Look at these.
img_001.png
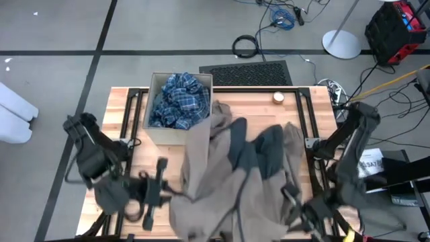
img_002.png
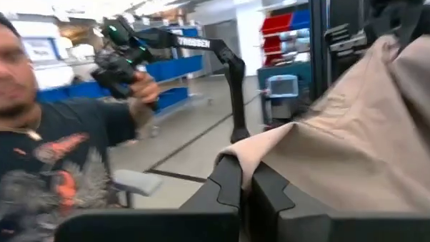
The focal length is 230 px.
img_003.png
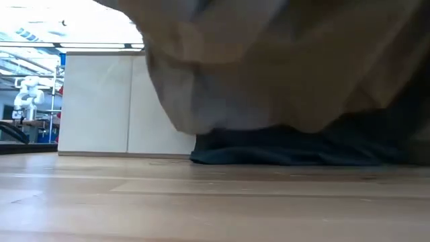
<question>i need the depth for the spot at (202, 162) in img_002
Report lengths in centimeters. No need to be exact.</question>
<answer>275 centimetres</answer>
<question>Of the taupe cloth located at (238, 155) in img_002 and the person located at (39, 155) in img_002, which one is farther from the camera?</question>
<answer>the person</answer>
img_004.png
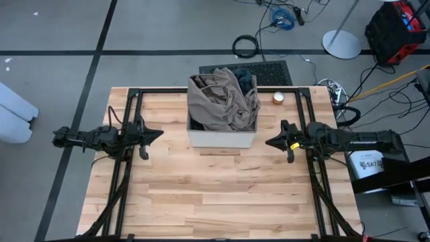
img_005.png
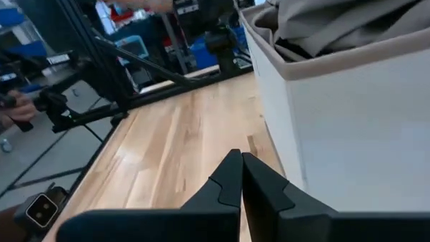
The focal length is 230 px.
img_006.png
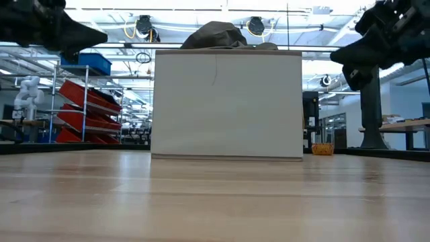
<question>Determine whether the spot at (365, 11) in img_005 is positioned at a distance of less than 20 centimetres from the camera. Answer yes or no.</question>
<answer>yes</answer>
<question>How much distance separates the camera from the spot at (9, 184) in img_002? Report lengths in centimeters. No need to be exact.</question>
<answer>45 centimetres</answer>
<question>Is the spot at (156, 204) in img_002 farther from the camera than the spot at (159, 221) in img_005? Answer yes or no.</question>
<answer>yes</answer>
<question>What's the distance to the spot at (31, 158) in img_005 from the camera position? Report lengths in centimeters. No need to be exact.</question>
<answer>267 centimetres</answer>
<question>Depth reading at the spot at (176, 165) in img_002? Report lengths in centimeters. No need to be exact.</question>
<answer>278 centimetres</answer>
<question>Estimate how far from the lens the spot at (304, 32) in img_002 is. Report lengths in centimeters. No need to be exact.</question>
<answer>246 centimetres</answer>
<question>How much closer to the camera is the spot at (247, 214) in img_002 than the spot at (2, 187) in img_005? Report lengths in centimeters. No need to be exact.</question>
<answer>220 centimetres</answer>
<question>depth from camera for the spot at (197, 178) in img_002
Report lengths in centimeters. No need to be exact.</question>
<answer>240 centimetres</answer>
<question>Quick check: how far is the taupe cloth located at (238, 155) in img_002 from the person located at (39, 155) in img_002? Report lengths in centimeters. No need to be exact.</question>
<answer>56 centimetres</answer>
